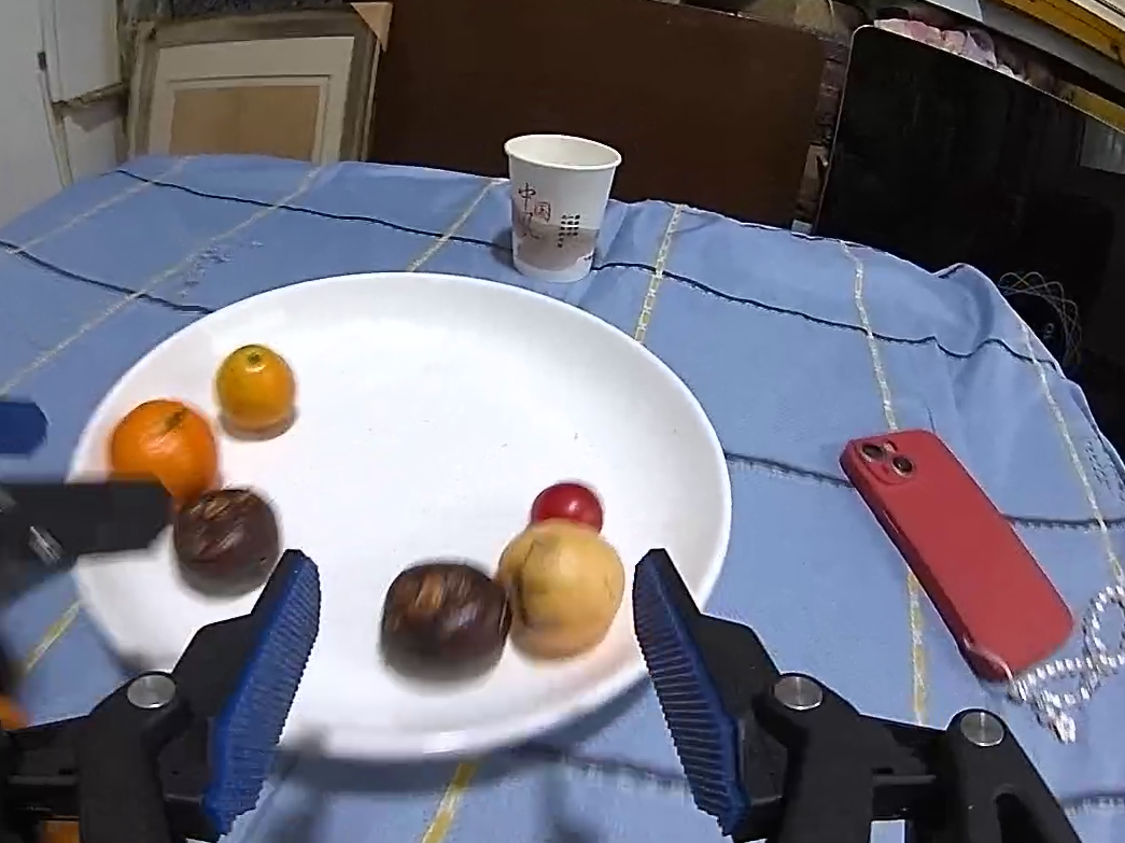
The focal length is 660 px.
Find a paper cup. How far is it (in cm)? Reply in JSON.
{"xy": [561, 178], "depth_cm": 37.6}
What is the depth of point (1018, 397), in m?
0.330
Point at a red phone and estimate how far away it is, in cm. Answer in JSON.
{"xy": [998, 601], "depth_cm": 21.5}
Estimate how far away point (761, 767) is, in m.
0.063
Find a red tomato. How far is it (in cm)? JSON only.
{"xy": [567, 499], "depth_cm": 22.9}
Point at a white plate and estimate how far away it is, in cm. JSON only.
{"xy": [448, 396], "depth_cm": 31.6}
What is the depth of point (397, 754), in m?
0.150
